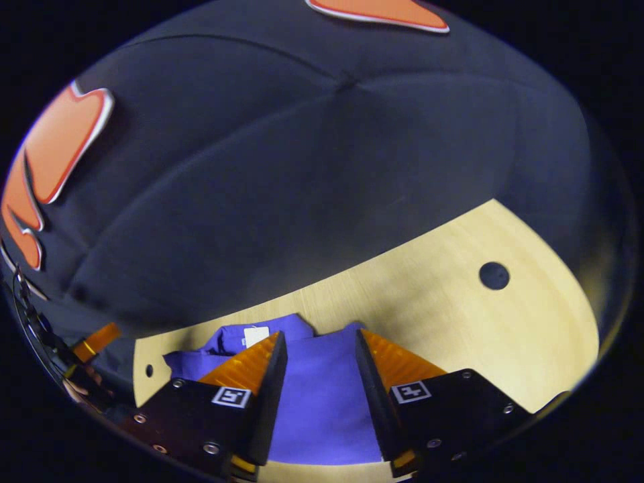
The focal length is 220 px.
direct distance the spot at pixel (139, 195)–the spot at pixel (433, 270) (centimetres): 41.5
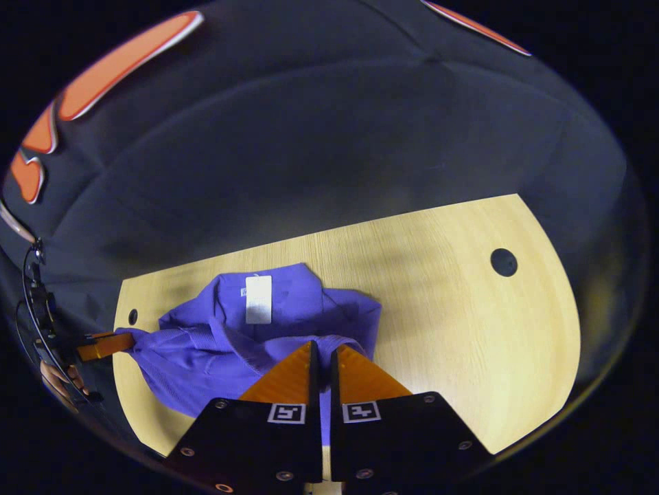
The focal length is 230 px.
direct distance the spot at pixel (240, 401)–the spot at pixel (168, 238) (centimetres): 36.2
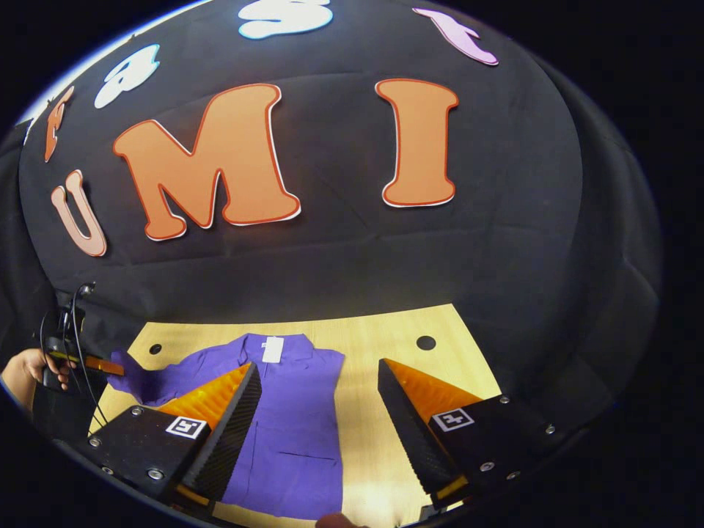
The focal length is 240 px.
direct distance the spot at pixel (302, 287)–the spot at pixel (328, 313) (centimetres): 14.5
